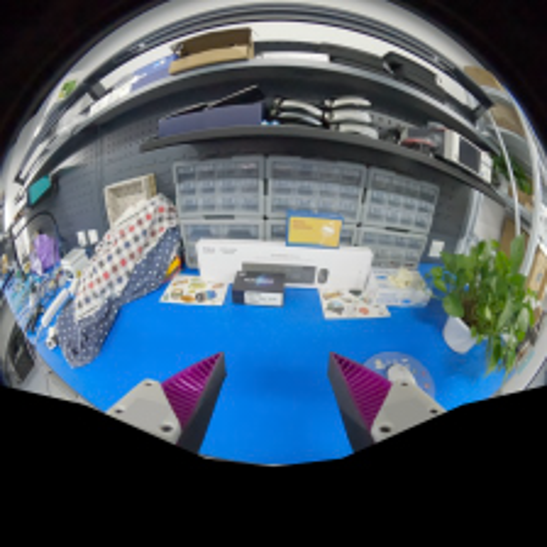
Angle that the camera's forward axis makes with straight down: 57°
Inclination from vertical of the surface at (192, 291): 89°
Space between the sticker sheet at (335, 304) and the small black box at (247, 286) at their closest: 114 millimetres
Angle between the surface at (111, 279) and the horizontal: 82°
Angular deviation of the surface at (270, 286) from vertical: 85°
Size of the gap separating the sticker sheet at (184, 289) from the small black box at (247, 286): 39 millimetres
